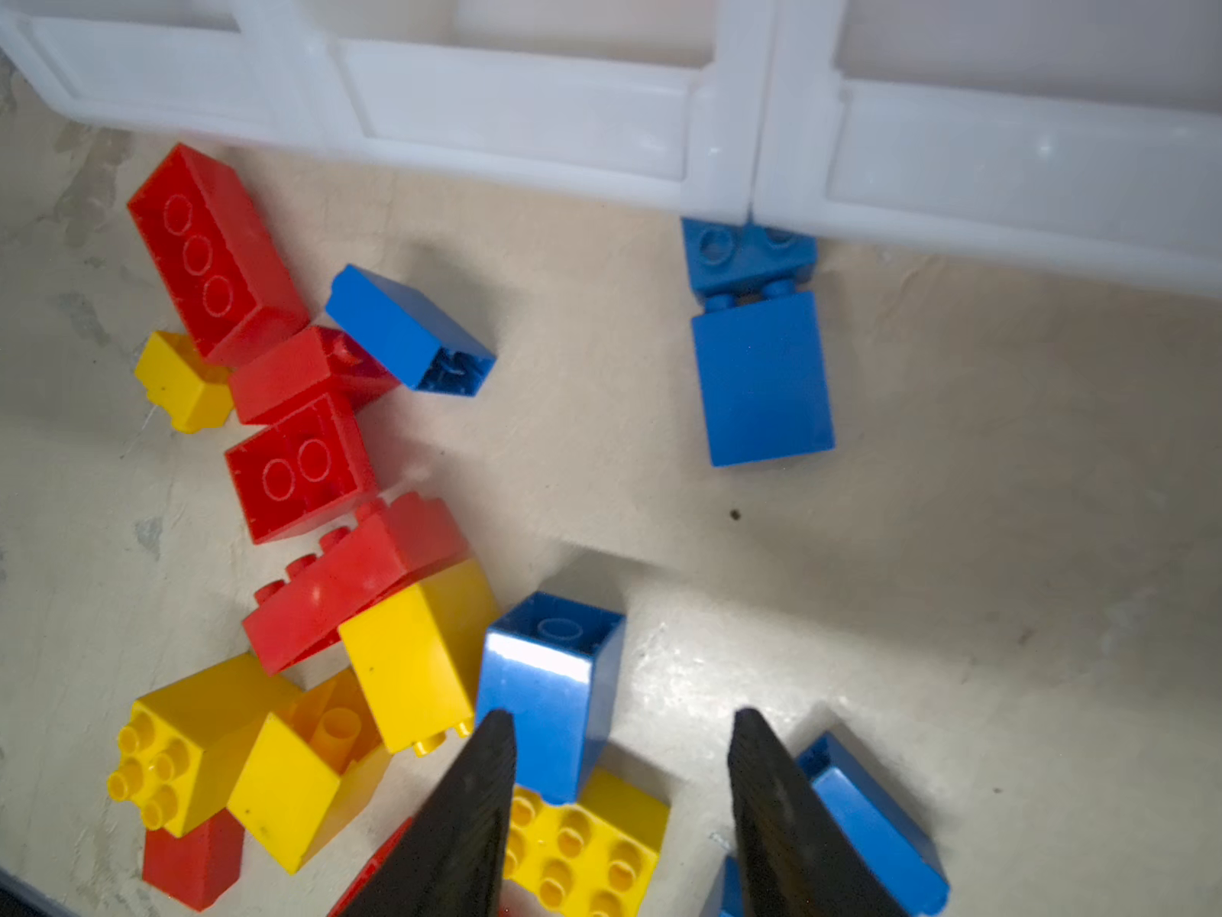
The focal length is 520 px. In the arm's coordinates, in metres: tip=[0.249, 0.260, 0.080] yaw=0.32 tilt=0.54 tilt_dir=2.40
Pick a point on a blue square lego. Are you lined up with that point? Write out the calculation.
Blue square lego: pixel (552, 647)
Where the gripper would land: (680, 627)
Offset right in the picture ~ -0.029 m
Offset up in the picture ~ 0.002 m
Picture right, in the arm's axes = (cos(yaw), sin(yaw)) = (cos(0.32), sin(0.32)) = (0.949, 0.315)
Picture up, in the arm's axes = (-sin(yaw), cos(yaw)) = (-0.315, 0.949)
Move = offset right * picture right + offset up * picture up = -0.029 * (0.949, 0.315) + 0.002 * (-0.315, 0.949) = (-0.028, -0.007) m
Goal = tip + move = (0.249, 0.260) + (-0.028, -0.007) = (0.221, 0.253) m
Distance to move = sqrt((-0.028)**2 + (-0.007)**2) = 0.029 m
Lined up (within 0.02 m)? 0.029 >= 0.02, so no
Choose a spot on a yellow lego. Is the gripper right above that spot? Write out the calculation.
Yellow lego: pixel (185, 740)
Where the gripper would land: (680, 627)
Offset right in the picture ~ -0.153 m
Offset up in the picture ~ -0.036 m
Picture right, in the arm's axes = (cos(yaw), sin(yaw)) = (cos(0.32), sin(0.32)) = (0.949, 0.315)
Picture up, in the arm's axes = (-sin(yaw), cos(yaw)) = (-0.315, 0.949)
Move = offset right * picture right + offset up * picture up = -0.153 * (0.949, 0.315) + (-0.036) * (-0.315, 0.949) = (-0.134, -0.082) m
Goal = tip + move = (0.249, 0.260) + (-0.134, -0.082) = (0.115, 0.178) m
Distance to move = sqrt((-0.134)**2 + (-0.082)**2) = 0.157 m
Lined up (within 0.02 m)? 0.157 >= 0.02, so no
